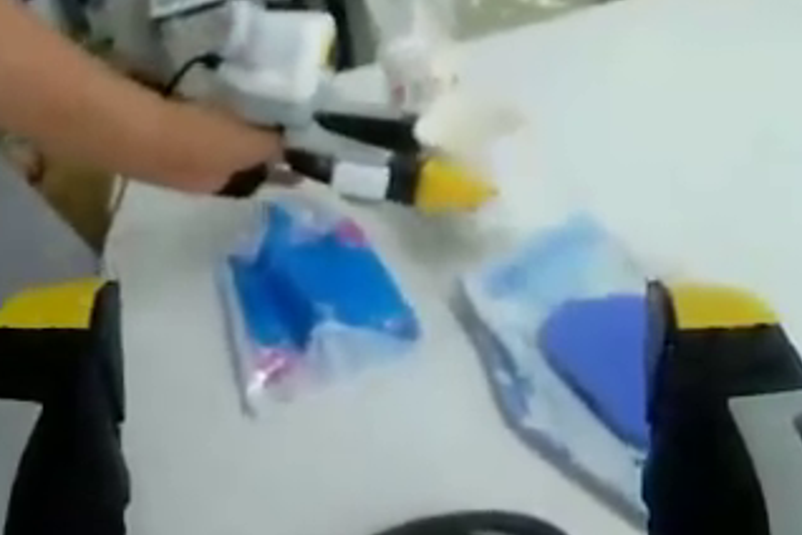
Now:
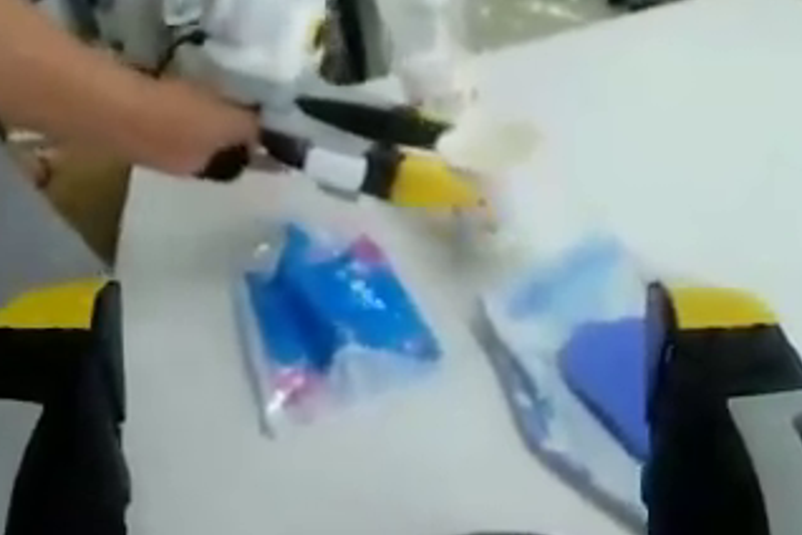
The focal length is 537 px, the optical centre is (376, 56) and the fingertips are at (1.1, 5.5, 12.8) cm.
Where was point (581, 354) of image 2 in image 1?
[563, 334]
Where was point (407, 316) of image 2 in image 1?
[388, 296]
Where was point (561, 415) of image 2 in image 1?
[541, 393]
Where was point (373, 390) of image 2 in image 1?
[352, 368]
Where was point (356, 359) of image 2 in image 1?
[335, 336]
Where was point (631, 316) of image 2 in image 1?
[613, 296]
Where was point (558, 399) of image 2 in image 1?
[539, 378]
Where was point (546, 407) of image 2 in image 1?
[525, 385]
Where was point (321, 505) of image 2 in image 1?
[301, 483]
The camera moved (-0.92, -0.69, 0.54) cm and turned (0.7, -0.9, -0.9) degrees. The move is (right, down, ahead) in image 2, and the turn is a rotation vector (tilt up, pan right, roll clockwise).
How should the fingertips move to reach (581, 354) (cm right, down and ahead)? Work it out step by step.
Match in image 1: (563, 334)
Lens distortion: too large to triangulate
Estimated depth ≈ 24.1 cm
Right of the camera ≈ 11.0 cm
Down from the camera ≈ 16.0 cm
From the fingertips = (right, down, depth) - fingertips = (11.0, 16.0, 24.1) - (1.1, 5.5, 12.8) = (9.9, 10.5, 11.3) cm
Is that point where the fingertips would close? no
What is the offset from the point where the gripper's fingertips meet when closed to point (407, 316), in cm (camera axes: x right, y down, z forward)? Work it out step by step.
Match in image 1: (388, 296)
Lens distortion: too large to triangulate
Estimated depth ≈ 29.1 cm
Right of the camera ≈ 1.8 cm
Down from the camera ≈ 15.4 cm
From the fingertips = (right, down, depth) - fingertips = (1.8, 15.4, 29.1) - (1.1, 5.5, 12.8) = (0.7, 9.9, 16.3) cm
Is that point where the fingertips would close? no
